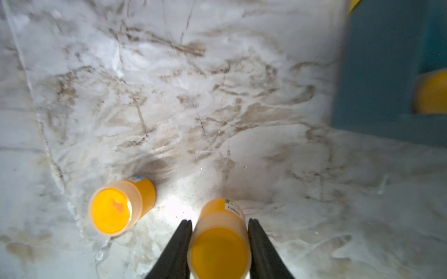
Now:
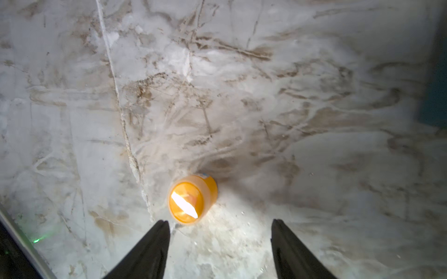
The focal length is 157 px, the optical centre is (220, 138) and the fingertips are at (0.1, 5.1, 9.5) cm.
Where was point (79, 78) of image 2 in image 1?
out of view
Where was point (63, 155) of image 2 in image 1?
out of view
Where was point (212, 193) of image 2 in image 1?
[146, 196]
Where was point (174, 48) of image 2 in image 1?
[100, 38]
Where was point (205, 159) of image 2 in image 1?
[141, 161]
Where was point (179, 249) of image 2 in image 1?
[116, 262]
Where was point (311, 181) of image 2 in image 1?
[245, 174]
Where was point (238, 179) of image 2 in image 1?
[177, 179]
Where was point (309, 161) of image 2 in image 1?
[243, 154]
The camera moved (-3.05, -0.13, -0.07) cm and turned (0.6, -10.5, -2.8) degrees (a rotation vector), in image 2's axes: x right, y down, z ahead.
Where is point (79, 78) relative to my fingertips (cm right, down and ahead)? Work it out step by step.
Match in image 1: out of view, so can't triangulate
Depth by eye ≈ 20.2 cm
Right of the camera ≈ -18.1 cm
Down from the camera ≈ -7.3 cm
Offset = (right, down, depth) - fingertips = (-18.1, -7.3, 20.2) - (0.1, 5.1, 9.5) = (-18.2, -12.4, 10.7) cm
Between the fingers? no
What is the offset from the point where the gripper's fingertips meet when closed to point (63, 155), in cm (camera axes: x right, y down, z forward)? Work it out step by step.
Match in image 1: out of view, so can't triangulate
Depth by eye ≈ 20.4 cm
Right of the camera ≈ -20.5 cm
Down from the camera ≈ 2.0 cm
Offset = (right, down, depth) - fingertips = (-20.5, 2.0, 20.4) - (0.1, 5.1, 9.5) = (-20.6, -3.1, 10.9) cm
Between the fingers? no
